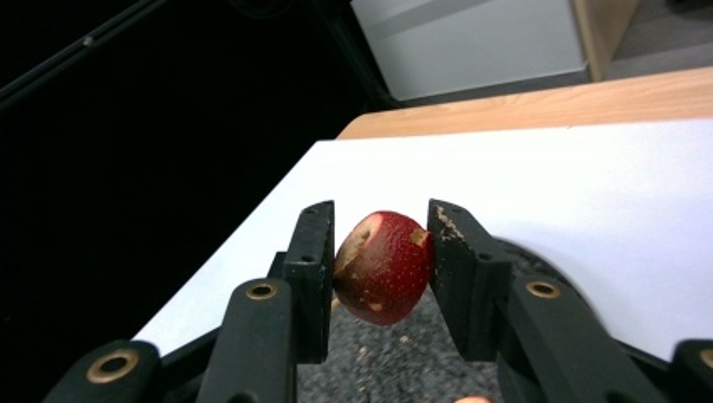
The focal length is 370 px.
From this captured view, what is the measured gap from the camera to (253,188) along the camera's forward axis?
1150mm

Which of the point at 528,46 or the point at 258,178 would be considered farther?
the point at 528,46

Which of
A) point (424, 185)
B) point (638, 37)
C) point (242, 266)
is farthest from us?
point (638, 37)

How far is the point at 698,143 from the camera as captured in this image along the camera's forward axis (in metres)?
0.245

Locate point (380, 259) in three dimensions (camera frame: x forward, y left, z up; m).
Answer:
(0.096, -0.007, -0.015)

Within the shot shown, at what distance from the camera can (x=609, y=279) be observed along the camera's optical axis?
21.6 centimetres

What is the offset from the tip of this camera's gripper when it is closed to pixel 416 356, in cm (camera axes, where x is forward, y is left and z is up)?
(12.5, -3.1, -9.5)

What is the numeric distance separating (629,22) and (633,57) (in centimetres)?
26.7

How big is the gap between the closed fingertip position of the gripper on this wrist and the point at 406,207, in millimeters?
267

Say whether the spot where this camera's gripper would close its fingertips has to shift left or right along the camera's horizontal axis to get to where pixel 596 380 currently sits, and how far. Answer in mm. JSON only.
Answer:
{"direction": "right", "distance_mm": 23}

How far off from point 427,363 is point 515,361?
0.587 ft

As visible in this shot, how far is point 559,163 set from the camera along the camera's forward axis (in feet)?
0.989

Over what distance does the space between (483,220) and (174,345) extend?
1.233ft

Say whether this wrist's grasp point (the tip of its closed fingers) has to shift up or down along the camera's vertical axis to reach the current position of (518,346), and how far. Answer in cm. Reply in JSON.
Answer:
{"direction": "down", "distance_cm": 2.0}

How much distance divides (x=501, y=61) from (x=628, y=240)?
4.999 ft

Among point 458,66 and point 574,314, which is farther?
point 458,66

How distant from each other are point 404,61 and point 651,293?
5.810ft

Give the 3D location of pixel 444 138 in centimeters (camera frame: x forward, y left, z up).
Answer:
(42.8, -10.4, 7.3)

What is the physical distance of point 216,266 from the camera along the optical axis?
0.514m

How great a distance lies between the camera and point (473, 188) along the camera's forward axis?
339mm

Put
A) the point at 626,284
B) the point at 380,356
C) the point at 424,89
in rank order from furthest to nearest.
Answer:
the point at 424,89 > the point at 380,356 > the point at 626,284

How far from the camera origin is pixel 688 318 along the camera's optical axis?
0.599 feet

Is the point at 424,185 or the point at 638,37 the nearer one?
the point at 424,185

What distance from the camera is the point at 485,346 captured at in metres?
0.078

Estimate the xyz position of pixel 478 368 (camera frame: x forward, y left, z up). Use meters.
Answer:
(0.210, -0.071, -0.097)

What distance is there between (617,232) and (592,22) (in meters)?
1.424

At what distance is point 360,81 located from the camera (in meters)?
1.244
